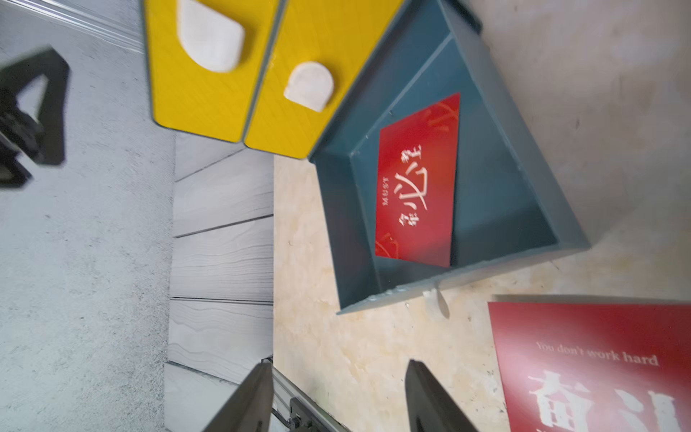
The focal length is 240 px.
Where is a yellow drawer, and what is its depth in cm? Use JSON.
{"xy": [332, 32], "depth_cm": 17.3}
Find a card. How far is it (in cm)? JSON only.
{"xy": [418, 143], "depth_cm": 23.5}
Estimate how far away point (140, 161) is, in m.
0.560
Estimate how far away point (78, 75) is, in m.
0.527
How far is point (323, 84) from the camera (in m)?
0.202
